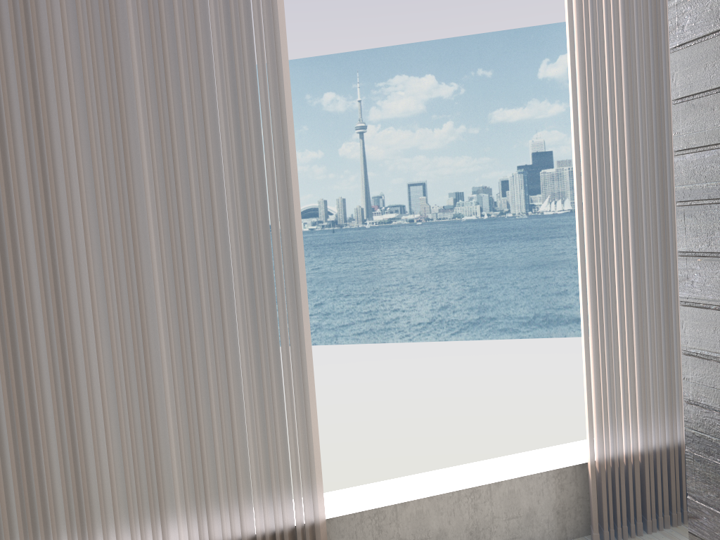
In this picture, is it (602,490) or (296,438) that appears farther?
(602,490)

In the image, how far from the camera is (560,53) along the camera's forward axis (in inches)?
1136

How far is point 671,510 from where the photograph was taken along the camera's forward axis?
2202 millimetres

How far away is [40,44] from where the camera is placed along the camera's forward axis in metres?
1.54

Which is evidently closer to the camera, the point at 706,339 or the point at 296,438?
the point at 706,339

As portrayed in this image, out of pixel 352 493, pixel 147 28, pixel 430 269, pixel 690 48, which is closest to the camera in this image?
pixel 690 48

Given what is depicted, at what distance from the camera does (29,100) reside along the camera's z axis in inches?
60.5

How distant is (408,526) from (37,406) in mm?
1150

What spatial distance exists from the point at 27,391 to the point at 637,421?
188 cm

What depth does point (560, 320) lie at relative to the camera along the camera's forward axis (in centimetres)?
2987

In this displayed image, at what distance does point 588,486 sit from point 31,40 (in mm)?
2184

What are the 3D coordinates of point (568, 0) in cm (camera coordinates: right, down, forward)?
(66, -86, 198)

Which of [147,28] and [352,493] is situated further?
[352,493]

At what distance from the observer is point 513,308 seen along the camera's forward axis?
99.4ft

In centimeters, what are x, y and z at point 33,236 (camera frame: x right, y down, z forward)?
(-82, -8, 157)

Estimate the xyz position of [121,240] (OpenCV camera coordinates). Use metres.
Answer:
(-0.63, -0.08, 1.64)

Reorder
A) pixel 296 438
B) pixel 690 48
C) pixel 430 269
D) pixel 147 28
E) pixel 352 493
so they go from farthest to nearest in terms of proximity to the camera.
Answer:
pixel 430 269
pixel 352 493
pixel 296 438
pixel 147 28
pixel 690 48

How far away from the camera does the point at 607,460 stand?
6.91 ft

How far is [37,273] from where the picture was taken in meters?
1.58

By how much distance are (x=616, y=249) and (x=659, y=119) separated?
464 millimetres

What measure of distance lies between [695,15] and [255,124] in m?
1.12

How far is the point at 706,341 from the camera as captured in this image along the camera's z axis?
1520 mm

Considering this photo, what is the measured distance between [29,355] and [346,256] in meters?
30.3
